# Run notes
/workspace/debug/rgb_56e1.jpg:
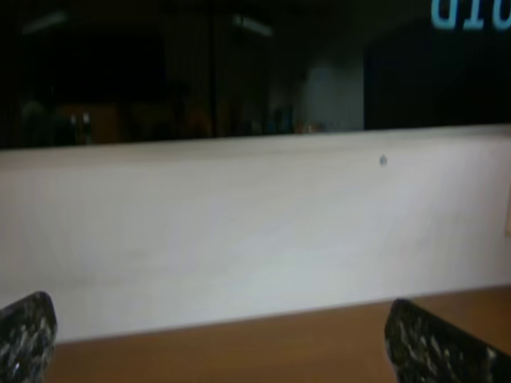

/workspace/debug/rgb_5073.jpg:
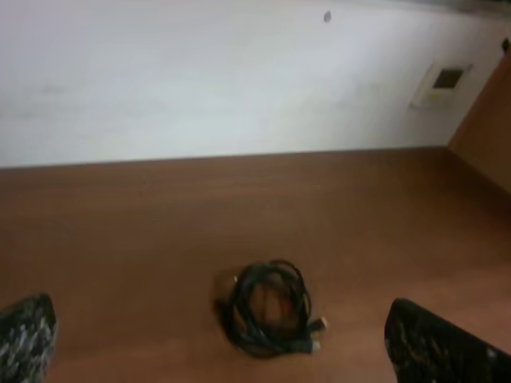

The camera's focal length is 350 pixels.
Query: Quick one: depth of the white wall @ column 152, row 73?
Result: 65.1 cm
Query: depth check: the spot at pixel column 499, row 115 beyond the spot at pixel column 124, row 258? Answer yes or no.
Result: yes
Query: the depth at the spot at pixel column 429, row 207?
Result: 85.9 cm
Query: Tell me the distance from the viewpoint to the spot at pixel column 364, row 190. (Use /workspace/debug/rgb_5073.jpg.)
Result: 85.8 cm
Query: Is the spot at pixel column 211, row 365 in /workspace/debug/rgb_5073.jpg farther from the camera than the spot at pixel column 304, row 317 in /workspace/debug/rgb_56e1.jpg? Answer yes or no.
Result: no
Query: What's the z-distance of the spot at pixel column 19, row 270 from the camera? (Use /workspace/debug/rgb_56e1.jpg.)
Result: 62.2 cm
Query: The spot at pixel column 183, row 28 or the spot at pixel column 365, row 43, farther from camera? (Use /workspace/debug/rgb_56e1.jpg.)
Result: the spot at pixel column 365, row 43
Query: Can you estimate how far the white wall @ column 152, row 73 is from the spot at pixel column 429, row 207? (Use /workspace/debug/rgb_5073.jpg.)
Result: 69.9 cm
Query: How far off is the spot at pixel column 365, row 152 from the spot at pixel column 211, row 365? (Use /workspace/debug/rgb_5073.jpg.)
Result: 74.2 cm
